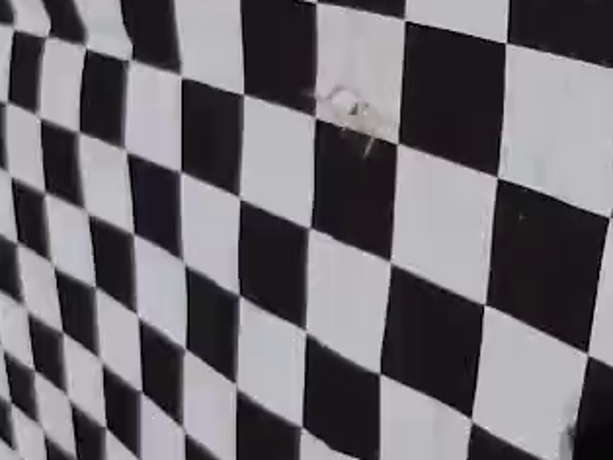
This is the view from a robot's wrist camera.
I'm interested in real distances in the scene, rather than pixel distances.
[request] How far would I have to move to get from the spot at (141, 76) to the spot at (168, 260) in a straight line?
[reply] 1.6 inches
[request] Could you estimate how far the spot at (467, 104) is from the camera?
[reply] 6.0 inches
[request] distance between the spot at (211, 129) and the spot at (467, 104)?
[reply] 2.5 inches
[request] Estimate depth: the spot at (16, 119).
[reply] 10.6 inches
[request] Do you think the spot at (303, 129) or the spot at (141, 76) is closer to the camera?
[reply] The spot at (303, 129)
